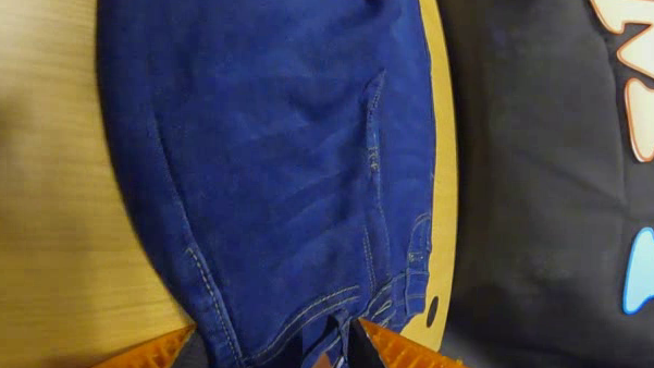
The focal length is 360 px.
Point (41, 366) — depth in centimetres? Round it. Digits only.
Answer: 7
Distance of point (11, 330) from the lens in centimetres? Round it. Digits only.
Answer: 7
Along the viewing direction, how far away is point (232, 220) in centimetres? Round it. Digits only.
Answer: 15
Is point (452, 317) located more distant from the camera compared to point (546, 36)?
Answer: Yep.
camera to point (224, 313) distance pls
Report lengths in centimetres. Round it. Digits only.
Answer: 14
how far away is point (568, 216) from the camera in this shot
Report lengths in centimetres. Round it. Digits only.
Answer: 53
